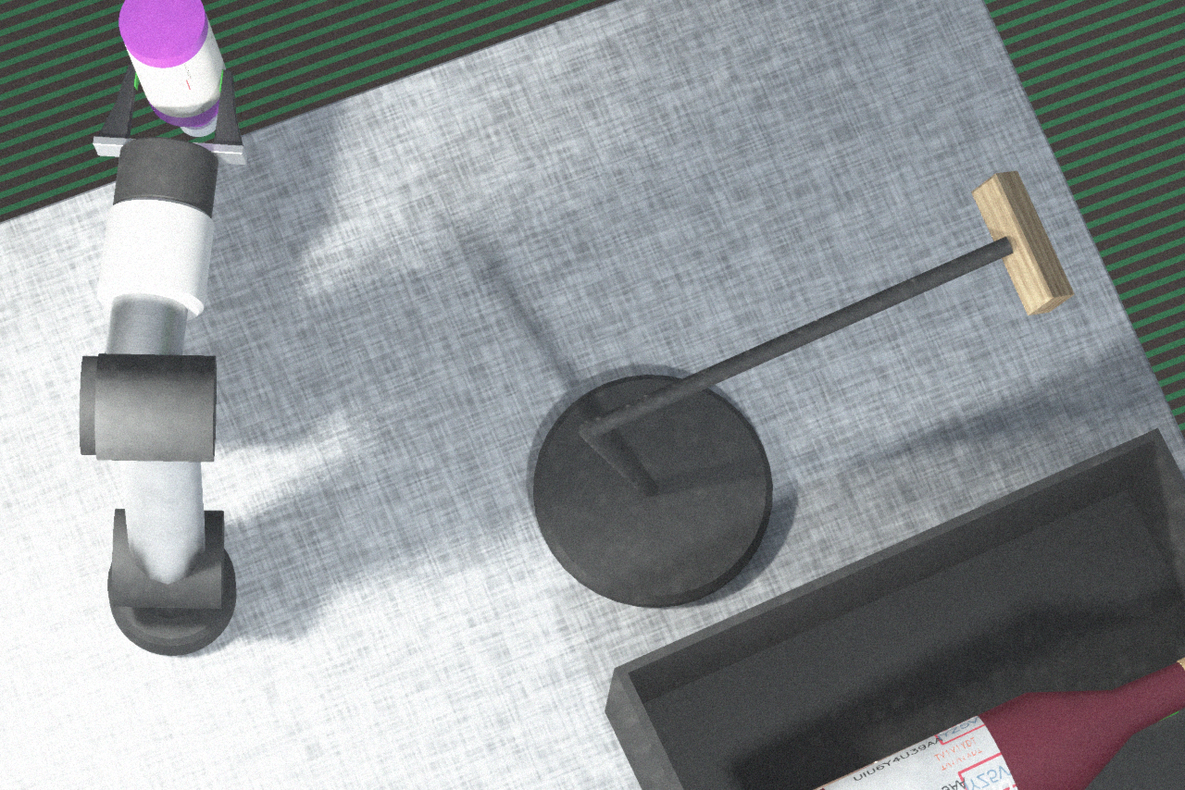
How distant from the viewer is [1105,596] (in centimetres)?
335.9

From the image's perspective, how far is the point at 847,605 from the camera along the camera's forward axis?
10.900ft

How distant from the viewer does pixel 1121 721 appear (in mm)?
3174

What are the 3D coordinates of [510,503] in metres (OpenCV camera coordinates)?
(-0.056, 0.074, 3.360)

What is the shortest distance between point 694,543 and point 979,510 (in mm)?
208

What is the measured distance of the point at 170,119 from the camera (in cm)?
330.9

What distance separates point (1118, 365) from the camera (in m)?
3.412

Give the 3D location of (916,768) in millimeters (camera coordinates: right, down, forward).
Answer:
(208, 240, 3156)

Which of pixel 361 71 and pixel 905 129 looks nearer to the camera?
pixel 905 129

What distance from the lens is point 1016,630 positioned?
3.349 metres

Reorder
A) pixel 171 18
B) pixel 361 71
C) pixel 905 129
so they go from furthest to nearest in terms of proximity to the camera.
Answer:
pixel 361 71
pixel 905 129
pixel 171 18

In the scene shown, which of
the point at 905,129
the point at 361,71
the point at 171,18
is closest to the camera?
the point at 171,18

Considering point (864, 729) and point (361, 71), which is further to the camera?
point (361, 71)

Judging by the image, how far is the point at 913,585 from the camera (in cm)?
335.5

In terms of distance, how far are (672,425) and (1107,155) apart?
103.1 centimetres

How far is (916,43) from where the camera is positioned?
11.403ft

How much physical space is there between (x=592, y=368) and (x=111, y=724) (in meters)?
0.412

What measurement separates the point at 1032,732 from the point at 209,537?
549 mm

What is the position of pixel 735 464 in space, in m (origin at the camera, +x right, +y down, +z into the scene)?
(0.098, 0.048, 3.358)

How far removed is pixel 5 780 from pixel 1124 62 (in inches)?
57.05

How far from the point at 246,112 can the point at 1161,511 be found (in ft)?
3.951

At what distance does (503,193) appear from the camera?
11.242ft

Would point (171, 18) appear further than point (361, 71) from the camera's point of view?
No
